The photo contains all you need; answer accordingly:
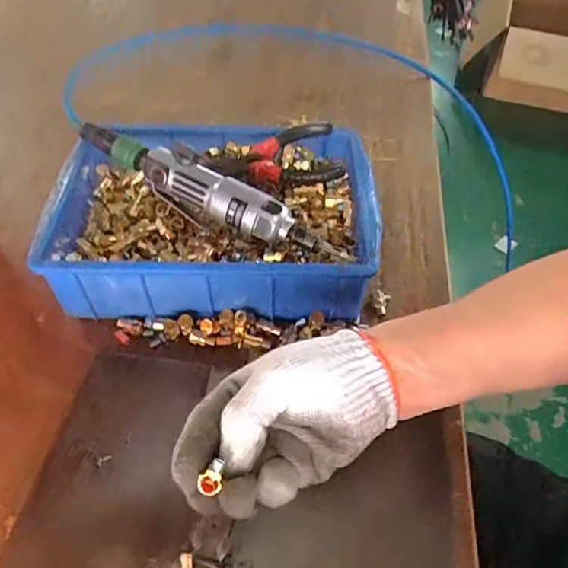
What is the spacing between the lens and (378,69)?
0.740 metres

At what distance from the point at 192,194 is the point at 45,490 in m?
0.264

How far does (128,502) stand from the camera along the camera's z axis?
0.348 m

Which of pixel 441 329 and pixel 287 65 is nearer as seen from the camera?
pixel 441 329

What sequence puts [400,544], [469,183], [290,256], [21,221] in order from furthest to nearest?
[469,183], [21,221], [290,256], [400,544]

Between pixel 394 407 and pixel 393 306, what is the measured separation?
16.8 centimetres

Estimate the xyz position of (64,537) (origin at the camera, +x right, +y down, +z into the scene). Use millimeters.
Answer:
(-149, 172, 332)

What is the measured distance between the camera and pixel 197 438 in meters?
0.292

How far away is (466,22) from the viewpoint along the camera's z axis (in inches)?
51.70

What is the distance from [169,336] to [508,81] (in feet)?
6.323

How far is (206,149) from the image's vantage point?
0.531 metres

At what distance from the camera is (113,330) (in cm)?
45.3

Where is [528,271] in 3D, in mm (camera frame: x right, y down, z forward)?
(189, -10, 381)

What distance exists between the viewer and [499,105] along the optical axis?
202.6 cm

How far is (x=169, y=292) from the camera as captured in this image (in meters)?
0.431

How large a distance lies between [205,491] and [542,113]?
220.1cm

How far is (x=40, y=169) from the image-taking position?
0.600m

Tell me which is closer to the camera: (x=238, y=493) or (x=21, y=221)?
(x=238, y=493)

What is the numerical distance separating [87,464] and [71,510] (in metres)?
0.031

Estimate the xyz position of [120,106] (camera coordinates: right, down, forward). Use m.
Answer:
(-0.234, -0.255, 0.705)

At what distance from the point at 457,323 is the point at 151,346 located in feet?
0.855

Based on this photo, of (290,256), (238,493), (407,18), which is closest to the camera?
(238,493)

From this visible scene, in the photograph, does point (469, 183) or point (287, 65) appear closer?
point (287, 65)
